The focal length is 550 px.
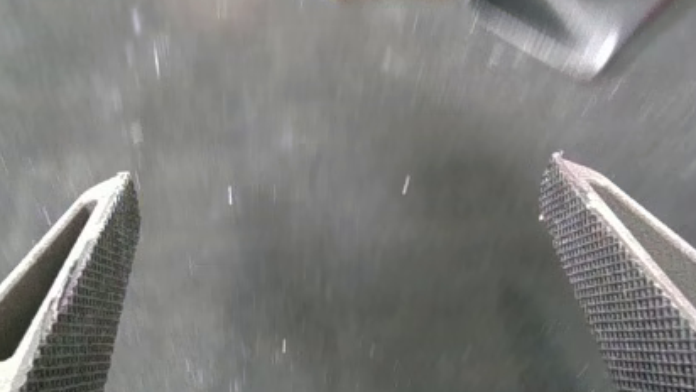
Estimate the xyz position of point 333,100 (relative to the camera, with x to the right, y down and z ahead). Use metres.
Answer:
(-0.007, -0.042, 0.242)

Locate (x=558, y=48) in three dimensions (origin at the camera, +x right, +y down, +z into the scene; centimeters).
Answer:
(9.4, -6.7, 25.7)

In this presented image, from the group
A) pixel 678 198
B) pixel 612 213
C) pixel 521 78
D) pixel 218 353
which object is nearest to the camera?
pixel 612 213

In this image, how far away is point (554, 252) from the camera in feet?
0.73

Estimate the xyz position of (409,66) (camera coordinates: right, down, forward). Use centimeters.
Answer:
(2.7, -5.9, 25.3)

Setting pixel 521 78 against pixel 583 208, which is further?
pixel 521 78

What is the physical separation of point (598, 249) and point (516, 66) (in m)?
0.16

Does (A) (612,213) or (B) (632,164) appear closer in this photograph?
(A) (612,213)

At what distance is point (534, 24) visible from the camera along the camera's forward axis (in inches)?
10.32

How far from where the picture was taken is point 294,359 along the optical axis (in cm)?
20.2

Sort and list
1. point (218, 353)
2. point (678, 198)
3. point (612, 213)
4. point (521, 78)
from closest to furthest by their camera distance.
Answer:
point (612, 213) < point (218, 353) < point (678, 198) < point (521, 78)

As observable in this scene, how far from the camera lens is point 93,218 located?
0.329 ft

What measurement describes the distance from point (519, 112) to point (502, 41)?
0.127 feet

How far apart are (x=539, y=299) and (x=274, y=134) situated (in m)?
0.13

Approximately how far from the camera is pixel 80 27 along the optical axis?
0.26m

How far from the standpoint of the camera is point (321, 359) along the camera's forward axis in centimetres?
20.2

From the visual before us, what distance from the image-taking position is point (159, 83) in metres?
0.24

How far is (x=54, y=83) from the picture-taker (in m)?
0.24

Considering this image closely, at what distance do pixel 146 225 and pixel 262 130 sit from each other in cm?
6.4

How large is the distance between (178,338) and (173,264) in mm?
29

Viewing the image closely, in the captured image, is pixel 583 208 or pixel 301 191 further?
pixel 301 191

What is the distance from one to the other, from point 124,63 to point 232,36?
52mm

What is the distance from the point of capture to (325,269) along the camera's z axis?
0.21 metres
